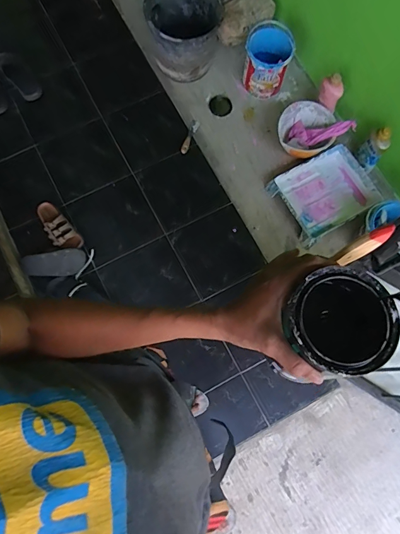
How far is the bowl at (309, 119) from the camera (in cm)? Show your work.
Edges: (278, 138), (336, 138)
Real size ≈ 23.3 cm
Apparent size = 336 − 278 = 58 px
Focal length ≈ 370 px
Distance = focal length × real size ÷ apparent size = 370 × 23.3 ÷ 58 = 148.6 cm
